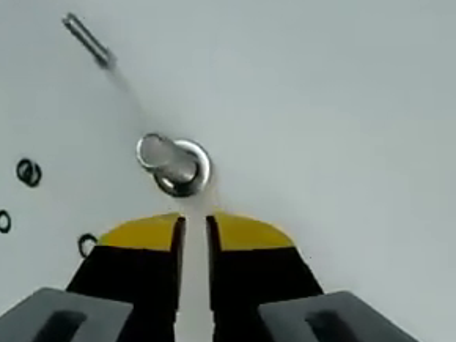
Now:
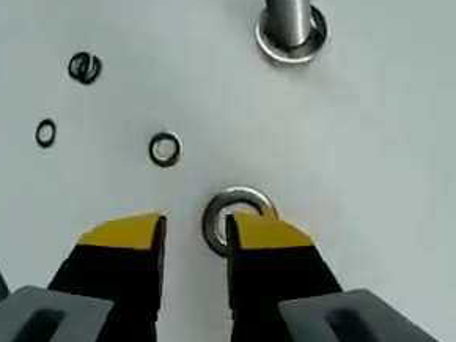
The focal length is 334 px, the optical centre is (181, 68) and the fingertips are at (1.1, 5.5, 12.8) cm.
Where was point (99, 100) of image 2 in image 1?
[46, 199]
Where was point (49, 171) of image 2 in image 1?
[9, 249]
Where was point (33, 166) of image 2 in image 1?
out of view
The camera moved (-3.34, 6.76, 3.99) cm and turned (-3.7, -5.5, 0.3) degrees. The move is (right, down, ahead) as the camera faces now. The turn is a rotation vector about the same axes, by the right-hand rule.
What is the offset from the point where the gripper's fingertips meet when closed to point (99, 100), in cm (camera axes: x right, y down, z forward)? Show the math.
In image 1: (46, 199)
Lens distortion: too large to triangulate
Depth ~ 19.6 cm
Right of the camera = (x - centre x) * depth / focal length = (99 - 181) * 19.6 / 334 = -4.8 cm
Down from the camera = (y - centre y) * depth / focal length = (100 - 68) * 19.6 / 334 = 1.9 cm
From the fingertips = (right, down, depth) - fingertips = (-4.8, 1.9, 19.6) - (1.1, 5.5, 12.8) = (-5.9, -3.6, 6.8) cm
Would closing now pinch that exact spot? no
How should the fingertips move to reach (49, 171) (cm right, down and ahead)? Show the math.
In image 1: (9, 249)
Lens distortion: too large to triangulate
Depth ~ 18.9 cm
Right of the camera ~ -8.2 cm
Down from the camera ~ 6.4 cm
From the fingertips = (right, down, depth) - fingertips = (-8.2, 6.4, 18.9) - (1.1, 5.5, 12.8) = (-9.3, 0.9, 6.1) cm
Would closing now pinch that exact spot? no
